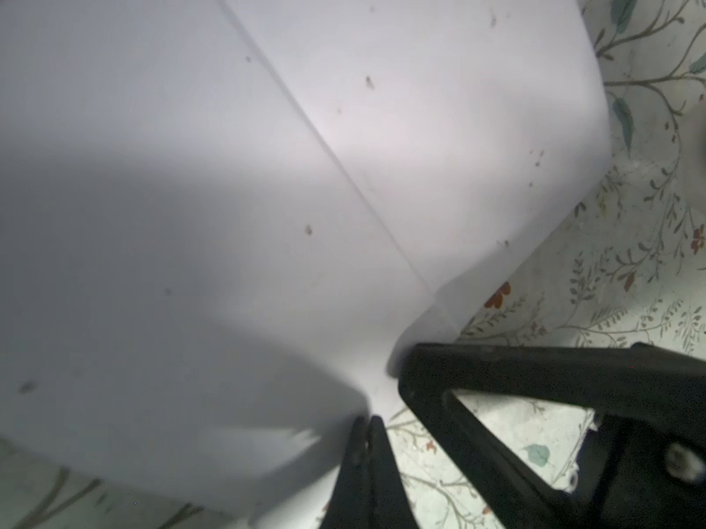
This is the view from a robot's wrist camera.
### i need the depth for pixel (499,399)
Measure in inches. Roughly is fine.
5 in

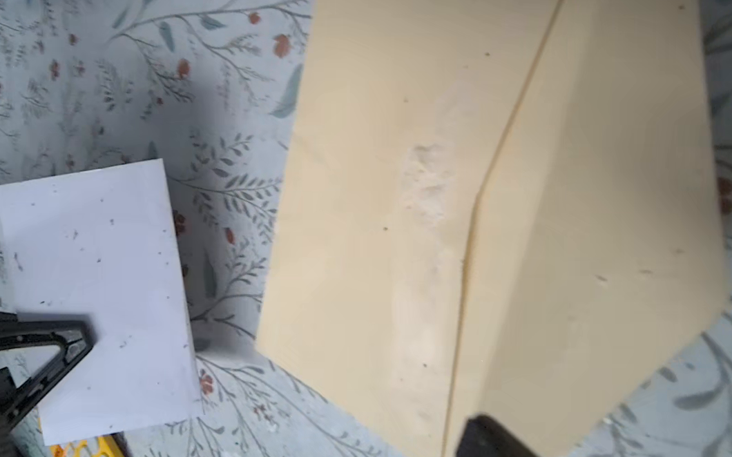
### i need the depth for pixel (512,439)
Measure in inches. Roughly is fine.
4 in

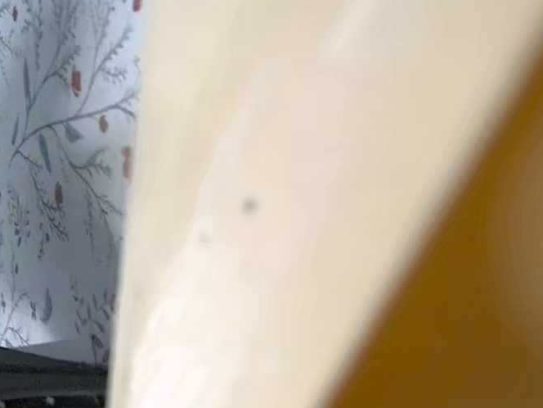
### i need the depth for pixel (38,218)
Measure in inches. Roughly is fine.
11 in

